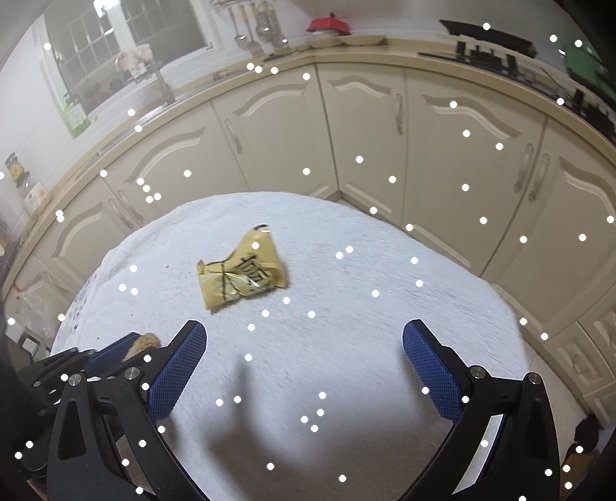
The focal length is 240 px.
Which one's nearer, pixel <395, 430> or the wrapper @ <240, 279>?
pixel <395, 430>

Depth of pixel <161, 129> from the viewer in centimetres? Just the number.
56.4

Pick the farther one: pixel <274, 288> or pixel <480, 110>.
pixel <480, 110>

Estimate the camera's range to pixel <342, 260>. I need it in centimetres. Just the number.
17.9

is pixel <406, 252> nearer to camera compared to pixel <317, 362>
no

